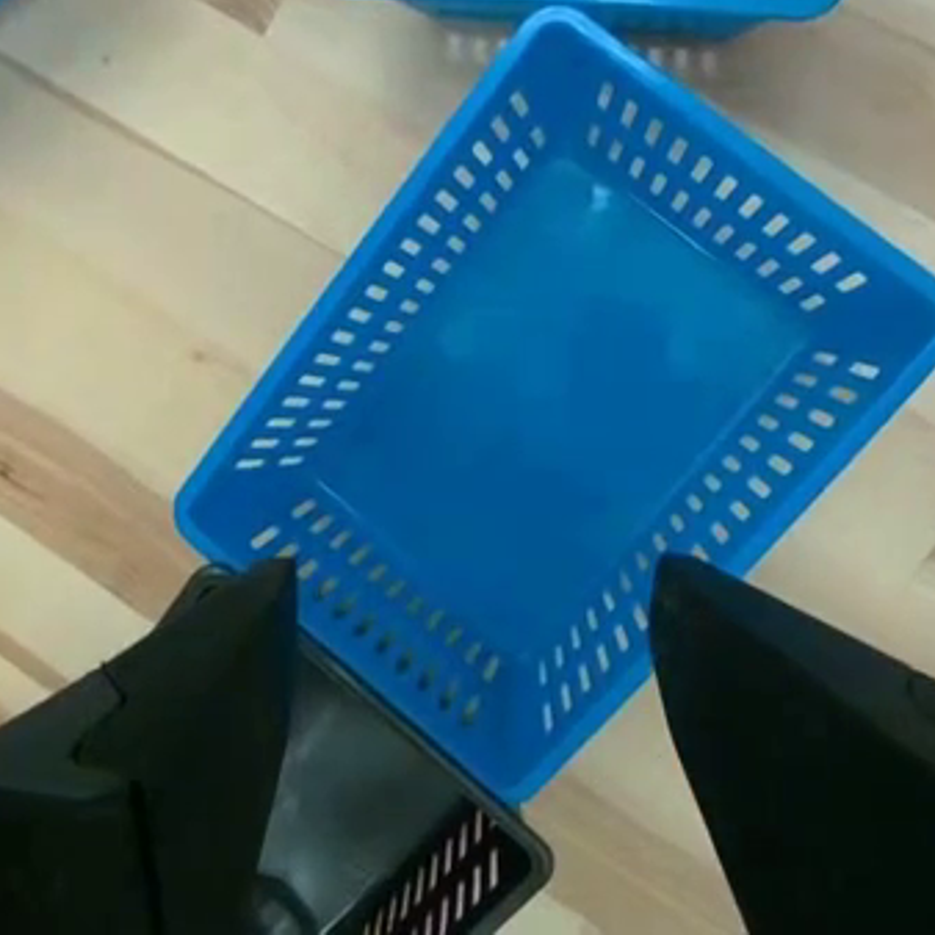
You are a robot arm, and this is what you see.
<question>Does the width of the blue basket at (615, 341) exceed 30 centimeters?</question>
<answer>no</answer>
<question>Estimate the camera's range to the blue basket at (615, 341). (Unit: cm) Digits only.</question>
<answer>25.4</answer>
